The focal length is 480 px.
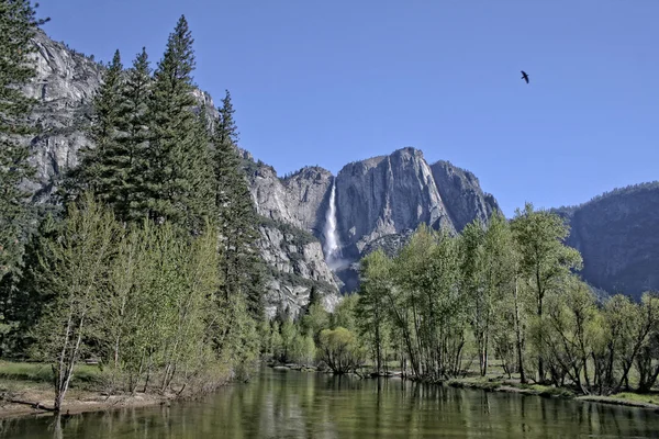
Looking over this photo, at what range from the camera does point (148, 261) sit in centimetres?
3052

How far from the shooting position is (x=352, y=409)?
3119 cm

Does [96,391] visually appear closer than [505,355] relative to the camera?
Yes

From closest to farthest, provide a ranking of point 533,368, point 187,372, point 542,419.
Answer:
point 542,419 < point 187,372 < point 533,368

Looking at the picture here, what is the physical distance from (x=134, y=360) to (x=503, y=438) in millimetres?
21582

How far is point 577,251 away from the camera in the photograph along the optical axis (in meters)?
49.8

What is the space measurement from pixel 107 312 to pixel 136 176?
48.1 ft

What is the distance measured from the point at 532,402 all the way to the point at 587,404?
368cm

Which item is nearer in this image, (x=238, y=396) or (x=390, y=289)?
(x=238, y=396)

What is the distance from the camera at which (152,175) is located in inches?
1570

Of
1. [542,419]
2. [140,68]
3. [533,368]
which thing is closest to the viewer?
[542,419]

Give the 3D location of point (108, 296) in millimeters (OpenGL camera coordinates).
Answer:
(-13588, -4754, -29750)

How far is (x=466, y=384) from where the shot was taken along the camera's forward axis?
5150 centimetres

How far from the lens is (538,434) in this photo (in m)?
21.3

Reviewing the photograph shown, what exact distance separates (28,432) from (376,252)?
52.8 m

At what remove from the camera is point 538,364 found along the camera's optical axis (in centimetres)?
4925

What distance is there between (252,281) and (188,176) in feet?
88.6

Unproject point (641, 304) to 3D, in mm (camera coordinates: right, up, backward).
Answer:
(27045, -7367, -41938)

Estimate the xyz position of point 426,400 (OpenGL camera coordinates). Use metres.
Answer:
(7.57, -14.06, -37.72)

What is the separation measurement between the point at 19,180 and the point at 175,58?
19088 millimetres

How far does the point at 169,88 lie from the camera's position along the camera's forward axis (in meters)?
42.9

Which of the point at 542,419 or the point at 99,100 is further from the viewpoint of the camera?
the point at 99,100

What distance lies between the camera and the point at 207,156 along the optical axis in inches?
1938
